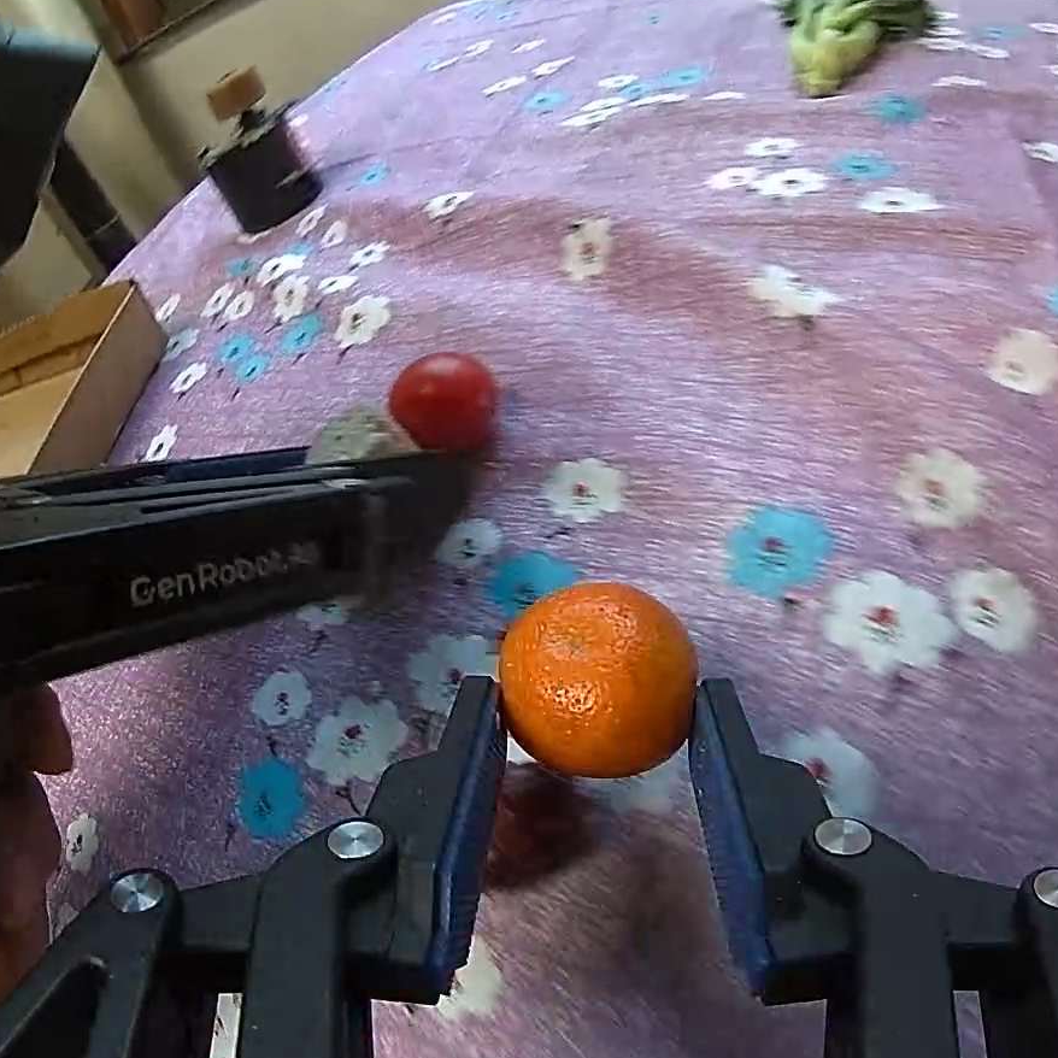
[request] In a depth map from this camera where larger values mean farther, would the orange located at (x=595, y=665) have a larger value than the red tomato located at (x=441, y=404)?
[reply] No
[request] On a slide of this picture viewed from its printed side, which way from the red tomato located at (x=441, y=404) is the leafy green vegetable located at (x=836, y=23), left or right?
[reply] Right
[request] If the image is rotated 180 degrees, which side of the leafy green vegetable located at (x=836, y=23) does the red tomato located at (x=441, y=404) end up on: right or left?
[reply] Right
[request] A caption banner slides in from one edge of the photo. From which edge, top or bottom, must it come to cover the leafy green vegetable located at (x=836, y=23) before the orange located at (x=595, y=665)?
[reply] Top
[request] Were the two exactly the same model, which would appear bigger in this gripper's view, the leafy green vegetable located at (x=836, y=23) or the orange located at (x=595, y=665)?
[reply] The orange
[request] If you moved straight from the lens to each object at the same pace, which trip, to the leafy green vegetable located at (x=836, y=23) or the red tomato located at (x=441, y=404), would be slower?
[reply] The leafy green vegetable
